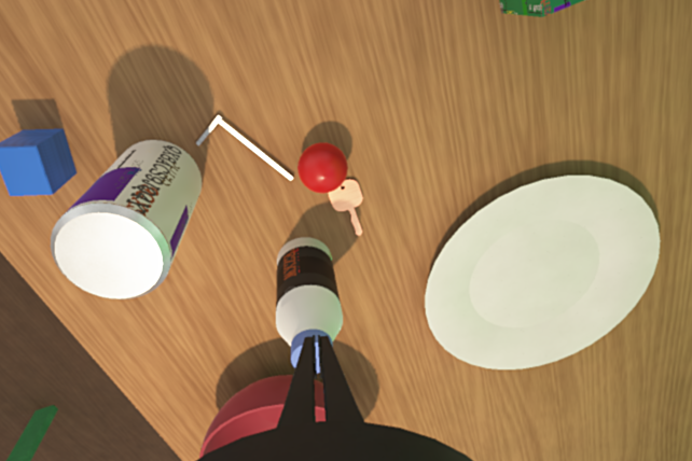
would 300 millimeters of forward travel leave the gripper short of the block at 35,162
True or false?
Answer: false
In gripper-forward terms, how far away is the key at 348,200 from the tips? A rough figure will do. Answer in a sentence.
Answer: Projected onto the approach axis, the distance from the fingertips to the key at 348,200 comes to 225 millimeters.
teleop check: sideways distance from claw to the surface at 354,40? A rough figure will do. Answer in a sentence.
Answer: Relative to the jaws, the side-to-side position of the surface at 354,40 is 34 millimeters right.
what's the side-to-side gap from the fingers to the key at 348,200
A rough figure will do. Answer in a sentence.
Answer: I need to move sideways to line up with the key at 348,200, and the move is 34 millimeters right.
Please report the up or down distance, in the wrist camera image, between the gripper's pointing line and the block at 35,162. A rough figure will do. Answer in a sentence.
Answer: In the eye-in-hand camera, the up/down gap between the gripper's aim and the block at 35,162 is 40 millimeters up.
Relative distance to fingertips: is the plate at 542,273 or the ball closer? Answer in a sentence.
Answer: Between the ball and the plate at 542,273, the end-of-arm tool is nearest to the ball.
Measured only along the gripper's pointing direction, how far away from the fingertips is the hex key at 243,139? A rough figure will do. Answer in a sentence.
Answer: The approach-axis offset between the TCP and the hex key at 243,139 is 209 millimeters.
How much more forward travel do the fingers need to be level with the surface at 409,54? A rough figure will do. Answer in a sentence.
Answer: The along-axis distance from the fingertips to the surface at 409,54 works out to 208 millimeters.
